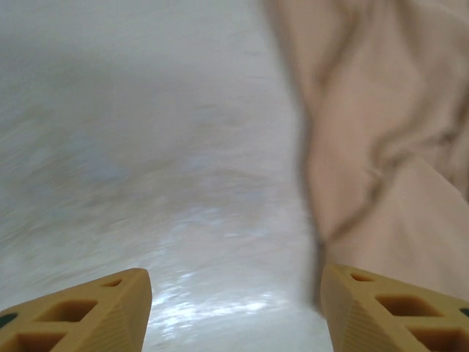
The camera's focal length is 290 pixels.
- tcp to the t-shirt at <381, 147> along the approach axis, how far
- approx. 15.7 centimetres
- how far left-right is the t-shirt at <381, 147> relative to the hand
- 12.4 centimetres to the right
